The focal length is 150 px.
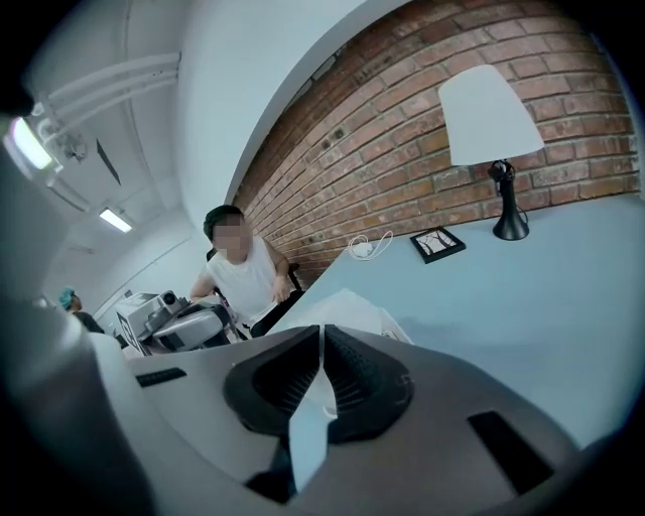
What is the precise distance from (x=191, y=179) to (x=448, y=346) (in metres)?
2.392

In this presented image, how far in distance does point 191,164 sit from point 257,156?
43.81 inches

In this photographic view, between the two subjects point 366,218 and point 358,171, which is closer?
point 358,171

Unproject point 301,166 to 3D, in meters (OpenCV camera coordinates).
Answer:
(-0.097, -0.392, 0.636)

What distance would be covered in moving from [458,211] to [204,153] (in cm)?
156.2

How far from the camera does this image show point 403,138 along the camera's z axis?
1.174 ft

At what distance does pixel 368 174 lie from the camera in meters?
0.492

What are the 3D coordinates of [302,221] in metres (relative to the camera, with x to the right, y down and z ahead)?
(-0.114, -0.181, 0.845)

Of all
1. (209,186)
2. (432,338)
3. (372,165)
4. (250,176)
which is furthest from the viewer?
(209,186)

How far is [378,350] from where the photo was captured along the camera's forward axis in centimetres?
6.8

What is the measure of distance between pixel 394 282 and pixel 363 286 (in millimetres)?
87

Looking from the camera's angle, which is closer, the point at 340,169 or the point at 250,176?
the point at 340,169

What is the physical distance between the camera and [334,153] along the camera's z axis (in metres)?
0.517

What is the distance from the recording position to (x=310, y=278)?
1173 mm

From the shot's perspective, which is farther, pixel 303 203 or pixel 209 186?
pixel 209 186

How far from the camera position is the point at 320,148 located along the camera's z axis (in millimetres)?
533

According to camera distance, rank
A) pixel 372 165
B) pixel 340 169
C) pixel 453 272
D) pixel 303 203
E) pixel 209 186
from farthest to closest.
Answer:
pixel 209 186 > pixel 303 203 > pixel 340 169 > pixel 372 165 > pixel 453 272

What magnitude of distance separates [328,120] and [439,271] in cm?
59.4

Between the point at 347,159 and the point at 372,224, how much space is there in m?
0.266

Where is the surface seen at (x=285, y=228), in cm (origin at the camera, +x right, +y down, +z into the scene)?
(-24.8, -16.6, 98.6)

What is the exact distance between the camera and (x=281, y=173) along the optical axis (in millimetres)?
733

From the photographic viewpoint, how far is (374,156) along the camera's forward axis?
44.3 cm

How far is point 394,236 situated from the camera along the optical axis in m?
0.564
